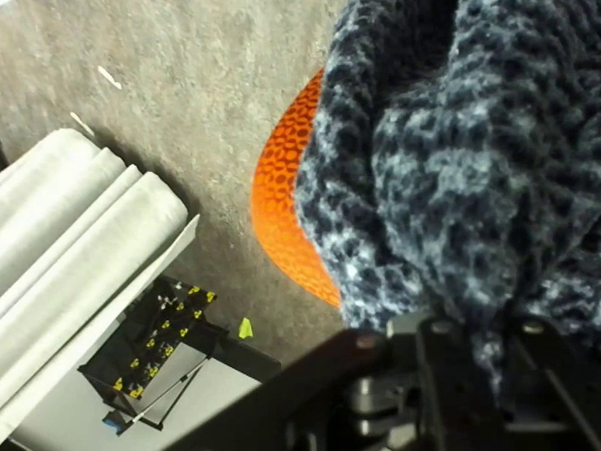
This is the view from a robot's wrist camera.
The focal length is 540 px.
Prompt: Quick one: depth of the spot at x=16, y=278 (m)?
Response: 2.07 metres.

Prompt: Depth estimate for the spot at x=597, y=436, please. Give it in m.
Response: 0.08 metres.

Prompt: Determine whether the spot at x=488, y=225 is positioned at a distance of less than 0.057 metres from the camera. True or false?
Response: False.

